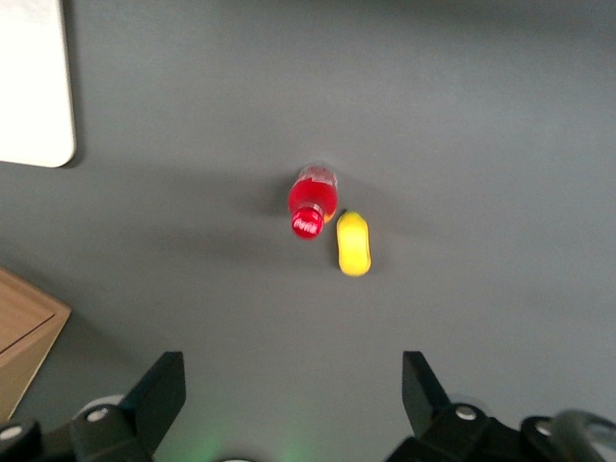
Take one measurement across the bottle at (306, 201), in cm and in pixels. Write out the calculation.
Real size ≈ 5.0 cm
Endpoints: (288, 201), (337, 201)
Size in the image = 337 - 288 = 49 px
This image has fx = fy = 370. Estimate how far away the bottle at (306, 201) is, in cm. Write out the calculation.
Distance from the camera = focal length · real size / size in the image = 370 · 5.0 / 49 = 37.8 cm
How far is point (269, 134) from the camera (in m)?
0.466
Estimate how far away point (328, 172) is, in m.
0.461
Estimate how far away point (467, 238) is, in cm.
49.7
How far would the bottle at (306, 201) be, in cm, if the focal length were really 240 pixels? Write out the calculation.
Distance from the camera = focal length · real size / size in the image = 240 · 5.0 / 49 = 24.5 cm
